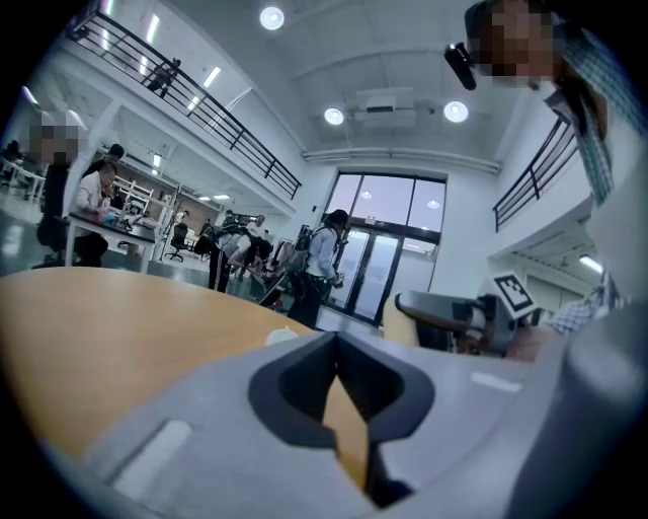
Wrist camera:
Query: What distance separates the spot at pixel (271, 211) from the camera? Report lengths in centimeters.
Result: 444.1 cm
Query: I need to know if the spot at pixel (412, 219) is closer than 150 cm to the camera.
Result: No
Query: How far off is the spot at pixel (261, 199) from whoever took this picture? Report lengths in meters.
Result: 3.758 m
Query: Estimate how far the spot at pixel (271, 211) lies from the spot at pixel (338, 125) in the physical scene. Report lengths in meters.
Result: 3.267 m
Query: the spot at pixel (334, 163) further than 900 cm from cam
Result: No
